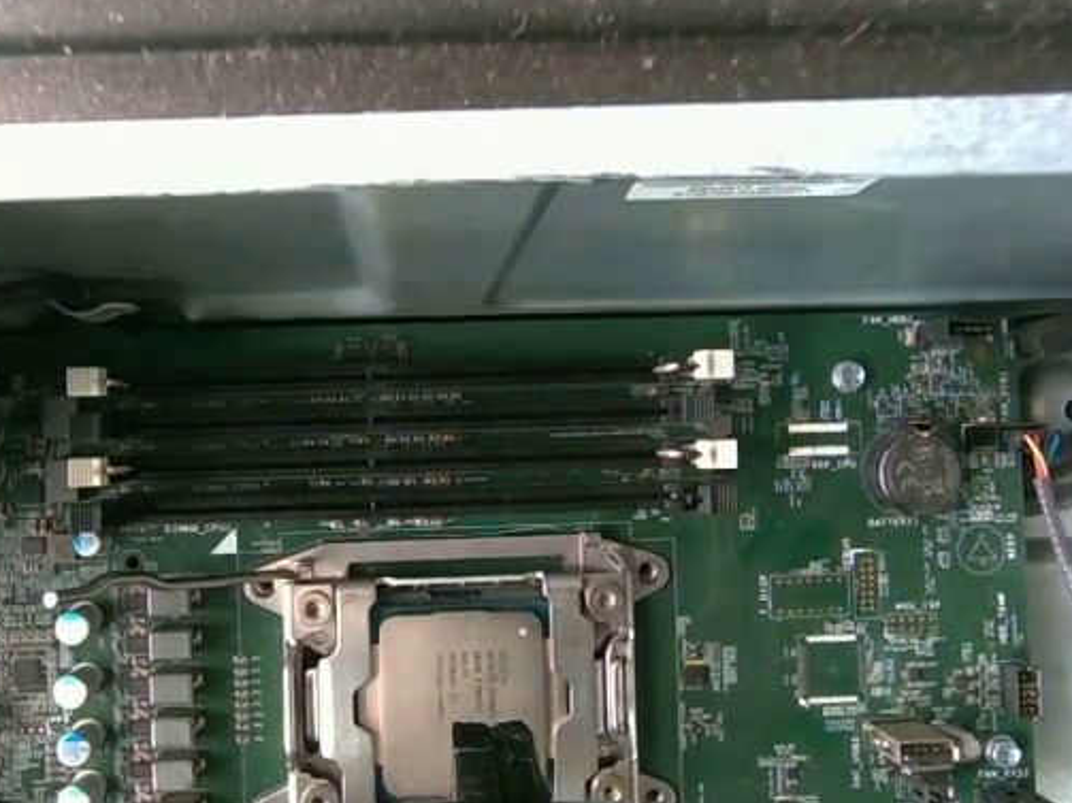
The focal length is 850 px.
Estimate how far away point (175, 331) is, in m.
0.208
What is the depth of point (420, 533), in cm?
20.7
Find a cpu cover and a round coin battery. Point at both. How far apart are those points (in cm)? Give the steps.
Cpu cover: at (610, 678), depth ≈ 20.1 cm
Round coin battery: at (915, 467), depth ≈ 20.5 cm
Offset across the image ≈ 9.1 cm
Depth offset = 20.5 − 20.1 = 0.4 cm
Total distance = √(offset across the image² + depth offset²) = √(9.1² + 0.4²) = 9.1 cm
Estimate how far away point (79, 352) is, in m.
0.208
